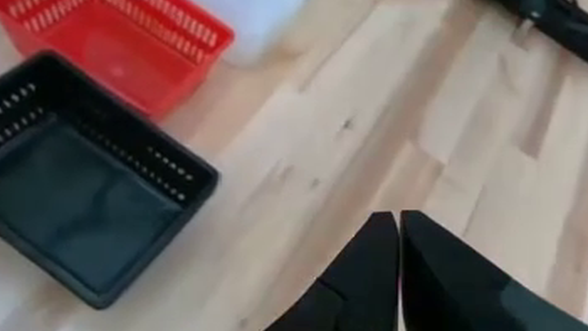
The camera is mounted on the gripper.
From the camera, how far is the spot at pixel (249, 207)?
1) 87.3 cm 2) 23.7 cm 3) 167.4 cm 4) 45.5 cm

4)

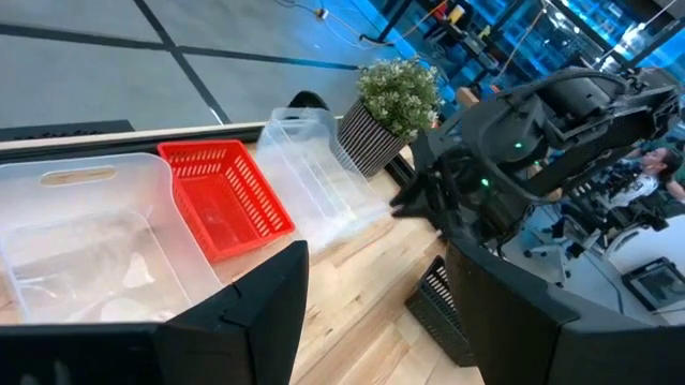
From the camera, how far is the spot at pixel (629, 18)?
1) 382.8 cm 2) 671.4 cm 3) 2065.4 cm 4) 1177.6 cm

1)

